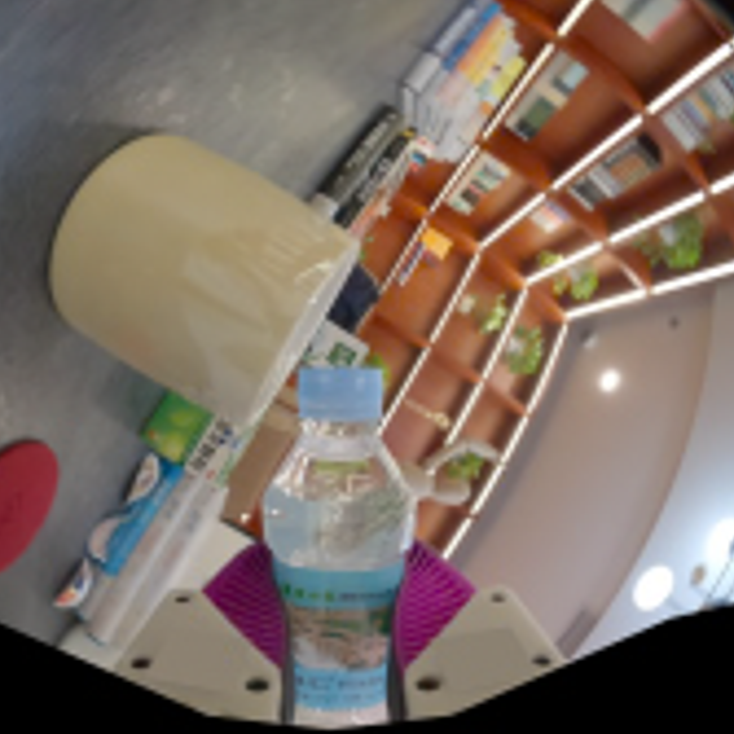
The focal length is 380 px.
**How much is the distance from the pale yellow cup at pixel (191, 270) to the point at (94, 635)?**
37.9 centimeters

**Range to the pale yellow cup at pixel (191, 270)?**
9.5 centimeters

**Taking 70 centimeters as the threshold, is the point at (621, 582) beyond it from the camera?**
Yep

